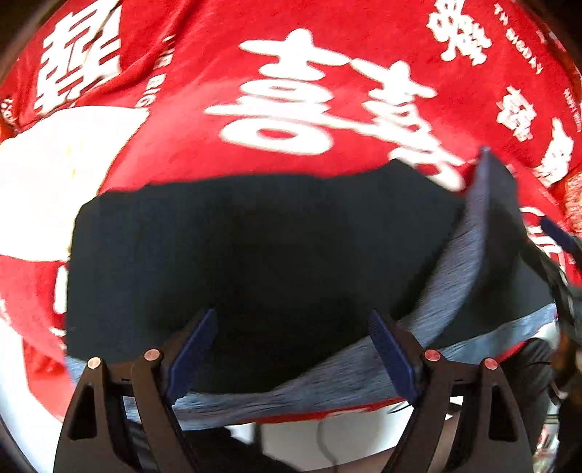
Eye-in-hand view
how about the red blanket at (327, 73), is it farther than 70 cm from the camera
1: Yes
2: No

2

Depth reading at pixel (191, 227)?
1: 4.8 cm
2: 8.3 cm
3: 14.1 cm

3

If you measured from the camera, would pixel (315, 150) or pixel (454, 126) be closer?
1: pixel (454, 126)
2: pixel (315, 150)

2

